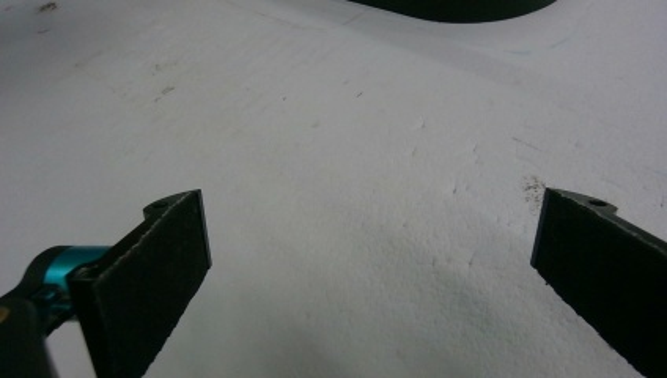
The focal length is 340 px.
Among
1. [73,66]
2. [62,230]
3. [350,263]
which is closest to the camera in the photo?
[350,263]

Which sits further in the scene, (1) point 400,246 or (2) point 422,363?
(1) point 400,246

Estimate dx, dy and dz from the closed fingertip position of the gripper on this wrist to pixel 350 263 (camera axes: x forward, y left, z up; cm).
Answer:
(2.1, 0.2, -2.3)

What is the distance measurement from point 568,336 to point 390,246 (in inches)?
2.52

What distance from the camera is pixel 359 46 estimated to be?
0.222 meters

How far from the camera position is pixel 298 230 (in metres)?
0.146

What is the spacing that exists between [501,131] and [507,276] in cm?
7.4

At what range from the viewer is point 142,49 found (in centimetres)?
25.8

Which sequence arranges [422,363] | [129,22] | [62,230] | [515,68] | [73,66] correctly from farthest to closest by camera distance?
[129,22], [73,66], [515,68], [62,230], [422,363]

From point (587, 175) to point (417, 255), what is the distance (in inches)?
3.22

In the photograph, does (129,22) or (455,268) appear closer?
(455,268)

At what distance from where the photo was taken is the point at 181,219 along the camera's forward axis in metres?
0.082

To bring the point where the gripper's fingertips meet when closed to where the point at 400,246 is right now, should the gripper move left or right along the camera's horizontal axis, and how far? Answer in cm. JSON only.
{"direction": "right", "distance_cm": 1.8}

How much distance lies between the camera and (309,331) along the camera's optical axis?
0.121 m

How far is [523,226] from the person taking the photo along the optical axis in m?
0.134

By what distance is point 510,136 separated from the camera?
0.529 feet

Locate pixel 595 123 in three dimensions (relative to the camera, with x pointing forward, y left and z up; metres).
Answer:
(0.159, -0.123, 0.030)

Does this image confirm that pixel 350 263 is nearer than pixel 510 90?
Yes

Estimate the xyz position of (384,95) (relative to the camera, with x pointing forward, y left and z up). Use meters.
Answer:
(0.190, -0.029, 0.052)

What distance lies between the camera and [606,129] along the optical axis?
0.513ft

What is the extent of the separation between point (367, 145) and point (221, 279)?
0.297 ft

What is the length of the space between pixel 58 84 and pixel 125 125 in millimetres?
89

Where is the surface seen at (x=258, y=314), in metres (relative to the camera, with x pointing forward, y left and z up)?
(0.126, 0.028, -0.047)

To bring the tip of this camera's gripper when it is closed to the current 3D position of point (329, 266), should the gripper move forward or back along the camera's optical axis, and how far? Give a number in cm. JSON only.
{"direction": "forward", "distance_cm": 2.2}

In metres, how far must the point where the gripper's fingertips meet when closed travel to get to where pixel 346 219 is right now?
0.034

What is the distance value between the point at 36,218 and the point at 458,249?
20.0cm

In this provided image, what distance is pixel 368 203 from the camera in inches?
5.88
